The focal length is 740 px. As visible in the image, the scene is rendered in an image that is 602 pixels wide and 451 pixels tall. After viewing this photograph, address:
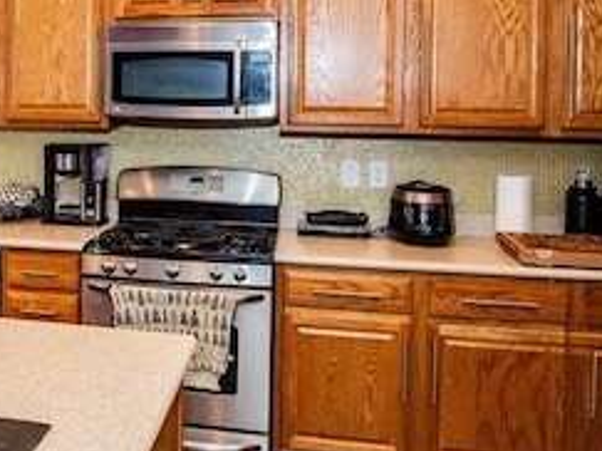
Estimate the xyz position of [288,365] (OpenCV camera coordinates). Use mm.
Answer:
(-71, 517, 2961)

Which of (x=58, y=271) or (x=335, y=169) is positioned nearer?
(x=58, y=271)

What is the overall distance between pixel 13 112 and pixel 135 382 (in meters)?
2.06

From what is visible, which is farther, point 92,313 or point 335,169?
point 335,169

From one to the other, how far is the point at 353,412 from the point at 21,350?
5.43 ft

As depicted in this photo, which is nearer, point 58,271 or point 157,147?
point 58,271

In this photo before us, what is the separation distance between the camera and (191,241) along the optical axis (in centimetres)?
303

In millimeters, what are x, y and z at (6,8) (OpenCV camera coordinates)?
(-1300, -961, 3033)

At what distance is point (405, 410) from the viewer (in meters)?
3.01

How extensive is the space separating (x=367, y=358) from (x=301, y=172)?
0.91m

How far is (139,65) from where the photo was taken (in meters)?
3.01

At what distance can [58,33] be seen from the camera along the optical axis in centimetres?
306

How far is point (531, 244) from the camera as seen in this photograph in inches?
121

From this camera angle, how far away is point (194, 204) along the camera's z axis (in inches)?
134

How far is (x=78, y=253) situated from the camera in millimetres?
2909

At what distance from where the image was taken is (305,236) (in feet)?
10.7

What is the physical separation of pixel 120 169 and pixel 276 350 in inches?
45.7

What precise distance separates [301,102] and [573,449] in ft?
5.13

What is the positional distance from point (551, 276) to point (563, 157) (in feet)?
2.50

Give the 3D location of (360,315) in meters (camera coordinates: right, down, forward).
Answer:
(0.19, 0.32, 2.94)

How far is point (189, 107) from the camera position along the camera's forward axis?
3.01 metres
